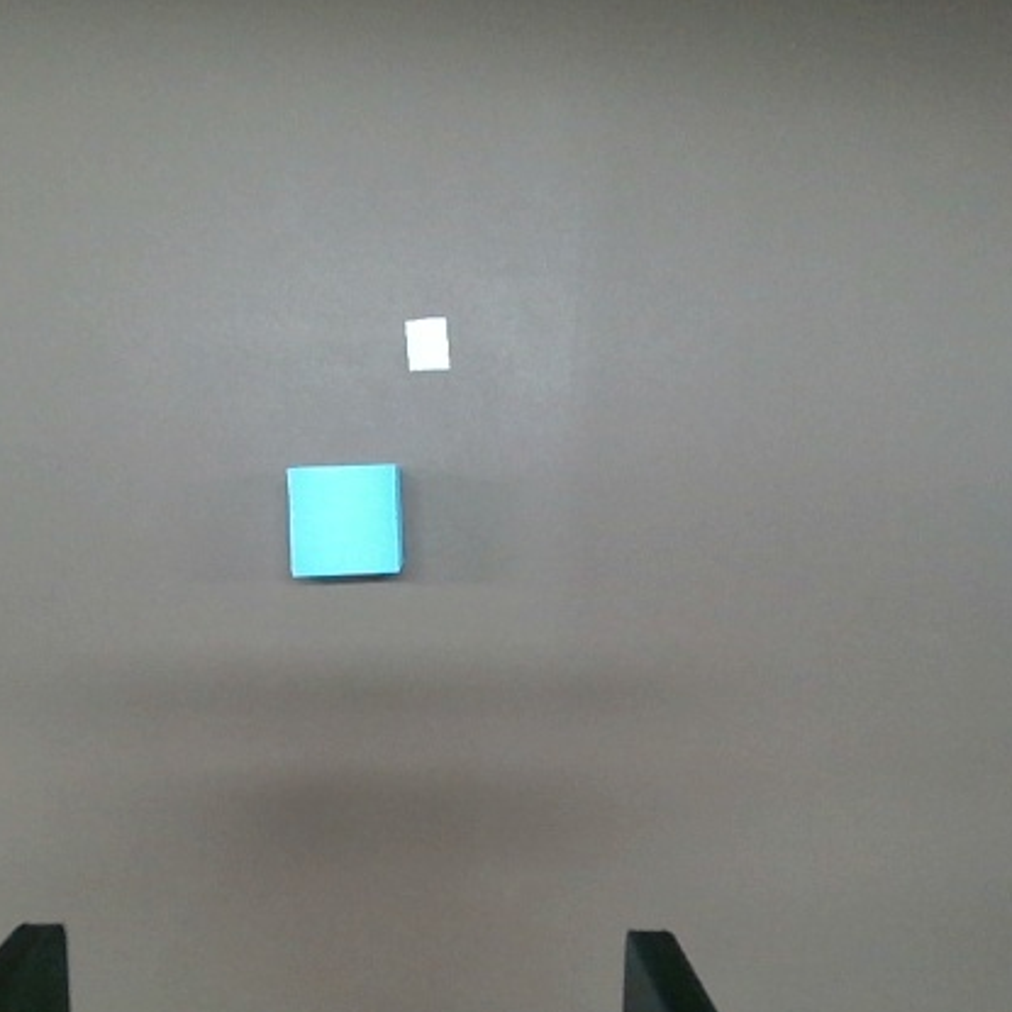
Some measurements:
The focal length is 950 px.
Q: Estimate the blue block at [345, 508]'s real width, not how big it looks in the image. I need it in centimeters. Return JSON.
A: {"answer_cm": 6.1}
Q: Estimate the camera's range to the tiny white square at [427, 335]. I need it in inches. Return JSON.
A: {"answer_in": 22.3}
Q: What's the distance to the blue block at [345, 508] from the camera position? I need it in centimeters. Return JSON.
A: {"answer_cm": 52.7}
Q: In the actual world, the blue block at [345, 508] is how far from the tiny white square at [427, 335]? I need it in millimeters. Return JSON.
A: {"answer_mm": 124}
